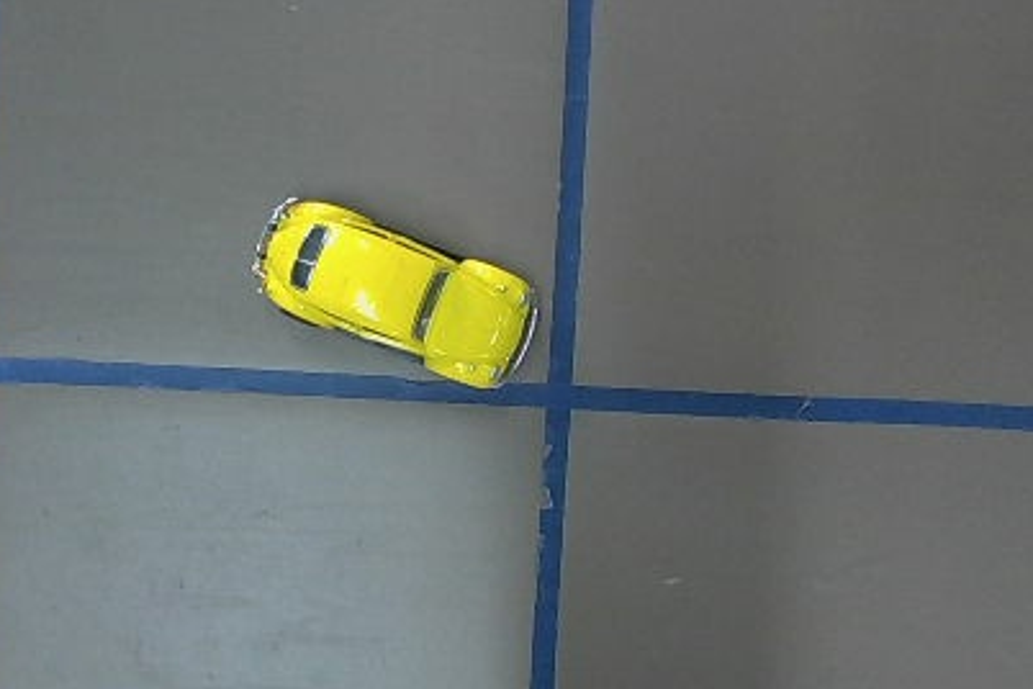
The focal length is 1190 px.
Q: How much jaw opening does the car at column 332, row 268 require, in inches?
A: 1.6 inches
